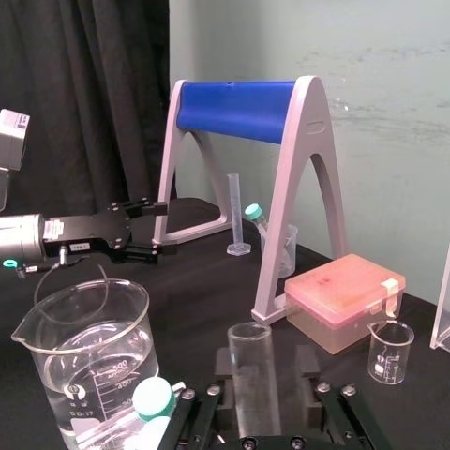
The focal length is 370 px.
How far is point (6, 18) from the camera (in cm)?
99.9
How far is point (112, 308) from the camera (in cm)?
32.6
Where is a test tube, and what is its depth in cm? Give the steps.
Pixel: (236, 248)
Opposite edges: (239, 175), (239, 255)
Size in pixels = 255 - 175 = 80 px
Physical size ≈ 13.4 cm
Distance from the camera = focal length * physical size / size in pixels = 370 * 13.4 / 80 = 62.0 cm
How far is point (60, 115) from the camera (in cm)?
108.1
